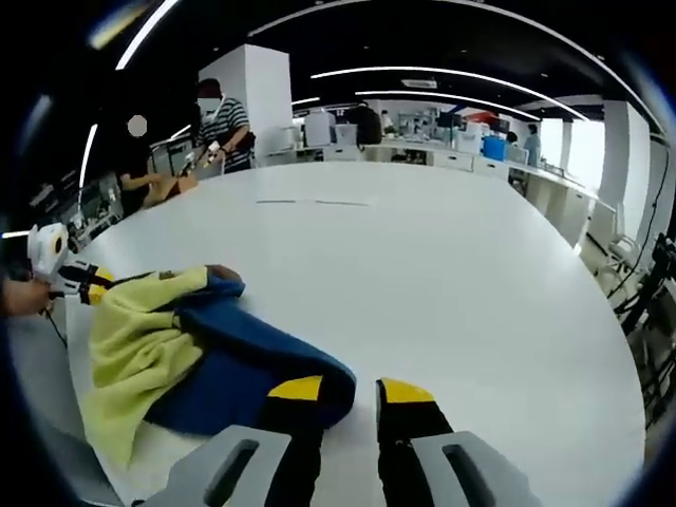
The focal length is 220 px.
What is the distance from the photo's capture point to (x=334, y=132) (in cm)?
212.1

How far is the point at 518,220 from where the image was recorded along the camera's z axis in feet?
1.193

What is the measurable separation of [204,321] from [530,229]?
0.521 m

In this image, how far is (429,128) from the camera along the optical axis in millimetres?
4548

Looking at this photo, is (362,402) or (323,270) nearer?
(362,402)

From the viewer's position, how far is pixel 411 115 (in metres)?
4.581

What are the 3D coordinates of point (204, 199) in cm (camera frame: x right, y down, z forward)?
(-52.8, -27.7, 67.4)

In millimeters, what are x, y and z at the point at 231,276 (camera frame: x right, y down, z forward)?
(-116, 2, 205)

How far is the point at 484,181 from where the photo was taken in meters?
0.653

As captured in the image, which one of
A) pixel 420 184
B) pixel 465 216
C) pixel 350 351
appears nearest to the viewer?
pixel 350 351

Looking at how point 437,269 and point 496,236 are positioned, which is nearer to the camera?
point 437,269

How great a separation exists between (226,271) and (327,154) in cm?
233.8

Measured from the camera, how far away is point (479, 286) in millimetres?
216

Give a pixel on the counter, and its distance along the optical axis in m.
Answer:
(465,275), 0.234 m

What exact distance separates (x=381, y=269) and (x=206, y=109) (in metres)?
1.833

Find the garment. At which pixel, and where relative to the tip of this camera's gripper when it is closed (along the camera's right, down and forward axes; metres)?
(227, 364), offset (-0.092, 0.006, 0.000)

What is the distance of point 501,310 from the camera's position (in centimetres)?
18.2

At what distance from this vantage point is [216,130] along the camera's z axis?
1.194 m

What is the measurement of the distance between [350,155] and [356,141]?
18.1 centimetres
